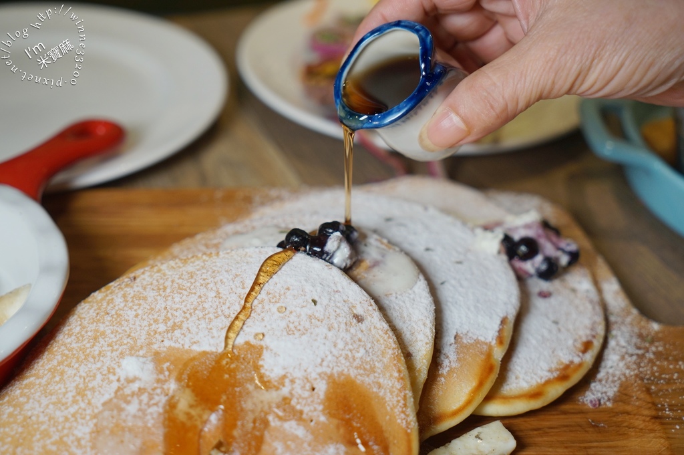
Does the spot at [212, 382] appear closer to the camera than the pancake at [451, 287] in this picture? Yes
Does the spot at [246, 357] appear closer to the camera than the spot at [528, 317] in this picture? Yes
How far into the scene is the small blue-rimmed pitcher, counting from the camera in meters? 0.297
Range to the spot at [363, 267] in meters? 0.322
Work out how far the small blue-rimmed pitcher at [416, 103] is from the spot at [246, 357]. Give it in meters. 0.106
How far is the spot at [212, 382] from the pancake at [451, 287] in meters? 0.104
